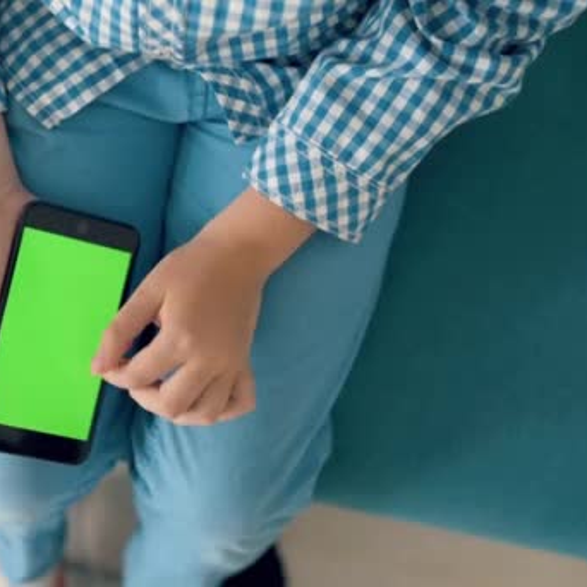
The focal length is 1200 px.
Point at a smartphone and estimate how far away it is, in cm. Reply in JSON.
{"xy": [50, 335], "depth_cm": 69.7}
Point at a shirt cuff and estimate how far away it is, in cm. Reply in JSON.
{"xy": [314, 184], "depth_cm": 65.9}
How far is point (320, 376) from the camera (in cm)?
71.1
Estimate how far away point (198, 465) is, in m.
0.716
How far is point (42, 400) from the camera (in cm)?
70.2
